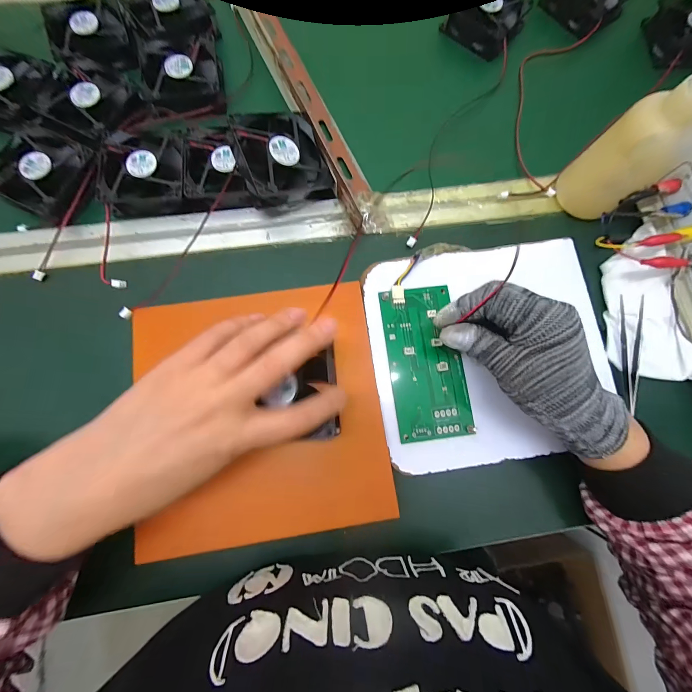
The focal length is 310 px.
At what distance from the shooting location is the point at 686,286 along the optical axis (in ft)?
0.952

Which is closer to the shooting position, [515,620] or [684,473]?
[515,620]

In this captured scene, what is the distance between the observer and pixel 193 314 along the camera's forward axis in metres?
0.304

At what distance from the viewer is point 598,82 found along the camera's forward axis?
41.8 cm

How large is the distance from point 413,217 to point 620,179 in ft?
0.596

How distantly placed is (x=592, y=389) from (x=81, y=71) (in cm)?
54.3

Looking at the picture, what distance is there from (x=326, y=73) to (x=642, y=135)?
444 millimetres

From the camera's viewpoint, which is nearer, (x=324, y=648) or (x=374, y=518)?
(x=324, y=648)

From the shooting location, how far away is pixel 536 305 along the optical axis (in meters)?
0.202

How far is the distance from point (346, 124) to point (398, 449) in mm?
525

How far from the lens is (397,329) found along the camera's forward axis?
0.279 metres

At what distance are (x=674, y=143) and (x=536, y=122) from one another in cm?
28.4

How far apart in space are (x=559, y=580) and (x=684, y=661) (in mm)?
725

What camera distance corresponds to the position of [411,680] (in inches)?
6.25

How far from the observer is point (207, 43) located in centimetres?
33.4

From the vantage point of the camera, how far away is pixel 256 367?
6.98 inches

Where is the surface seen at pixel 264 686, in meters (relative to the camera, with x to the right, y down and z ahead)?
(-0.040, 0.168, 0.153)

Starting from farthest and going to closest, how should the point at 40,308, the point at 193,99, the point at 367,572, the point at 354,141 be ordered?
the point at 354,141
the point at 40,308
the point at 193,99
the point at 367,572

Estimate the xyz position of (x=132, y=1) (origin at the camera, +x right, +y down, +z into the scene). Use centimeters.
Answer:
(-23.3, -37.6, 33.7)

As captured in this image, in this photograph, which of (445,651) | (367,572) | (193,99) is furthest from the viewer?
(193,99)

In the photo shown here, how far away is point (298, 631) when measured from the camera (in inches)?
6.98

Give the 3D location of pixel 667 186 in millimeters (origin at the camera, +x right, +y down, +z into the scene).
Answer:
(303, -150, 291)

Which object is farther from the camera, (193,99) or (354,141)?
(354,141)
